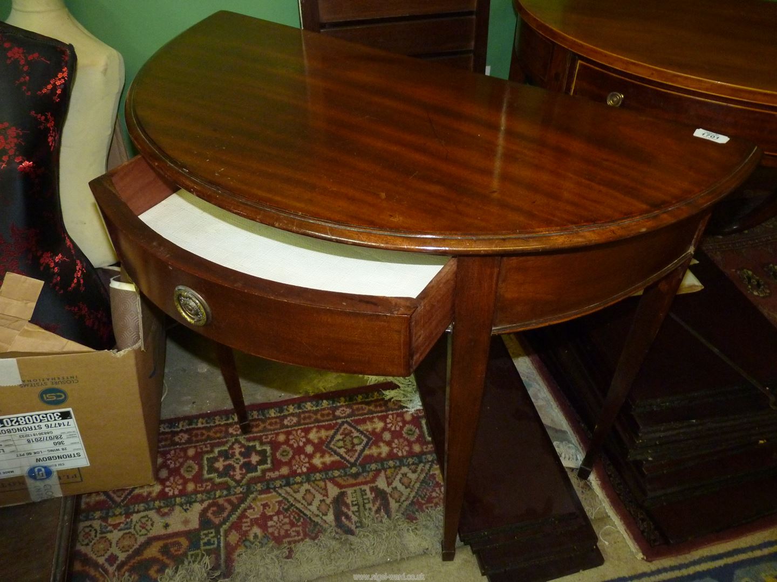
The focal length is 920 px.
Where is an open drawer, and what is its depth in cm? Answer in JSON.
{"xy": [277, 284], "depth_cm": 118.9}
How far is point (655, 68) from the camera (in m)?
1.476
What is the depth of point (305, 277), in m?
1.296
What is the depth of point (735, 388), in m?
1.781
